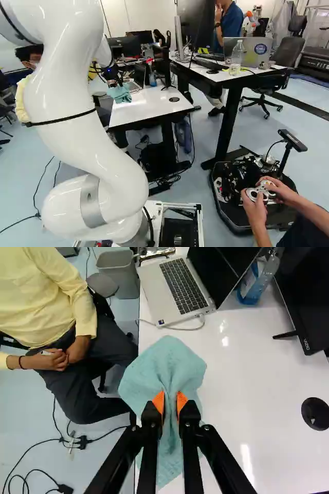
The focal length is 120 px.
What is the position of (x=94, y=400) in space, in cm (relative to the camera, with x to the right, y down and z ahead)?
(-38.4, 12.6, 62.9)

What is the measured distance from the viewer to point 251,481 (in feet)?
0.937

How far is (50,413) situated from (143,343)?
1.373 meters

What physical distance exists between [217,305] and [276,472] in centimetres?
50.8

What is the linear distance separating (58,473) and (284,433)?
1.582 metres

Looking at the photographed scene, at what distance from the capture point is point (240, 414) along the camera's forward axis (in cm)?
33.4

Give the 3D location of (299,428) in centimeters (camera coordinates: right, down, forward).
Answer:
(34.6, 14.0, 31.5)

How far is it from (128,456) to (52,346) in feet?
2.449

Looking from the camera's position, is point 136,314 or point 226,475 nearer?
point 226,475

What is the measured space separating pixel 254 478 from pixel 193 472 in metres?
0.328

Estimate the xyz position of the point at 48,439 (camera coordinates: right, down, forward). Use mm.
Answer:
(-1109, 585, 1085)

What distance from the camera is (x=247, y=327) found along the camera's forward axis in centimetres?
41.4

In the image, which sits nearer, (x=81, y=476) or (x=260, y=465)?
(x=260, y=465)

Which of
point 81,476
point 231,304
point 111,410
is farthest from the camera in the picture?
point 81,476

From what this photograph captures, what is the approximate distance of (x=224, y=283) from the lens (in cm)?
38.5

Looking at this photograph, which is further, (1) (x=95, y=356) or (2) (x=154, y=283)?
(1) (x=95, y=356)

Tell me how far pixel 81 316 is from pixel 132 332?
2.607 feet

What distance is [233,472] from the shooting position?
8.5 centimetres

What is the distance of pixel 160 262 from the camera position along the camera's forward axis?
0.509 m

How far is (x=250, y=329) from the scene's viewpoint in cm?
41.1

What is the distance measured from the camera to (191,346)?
1.327 ft

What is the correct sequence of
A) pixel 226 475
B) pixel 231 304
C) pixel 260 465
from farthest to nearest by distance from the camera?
pixel 231 304, pixel 260 465, pixel 226 475

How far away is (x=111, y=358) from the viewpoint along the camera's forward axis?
63.9 centimetres
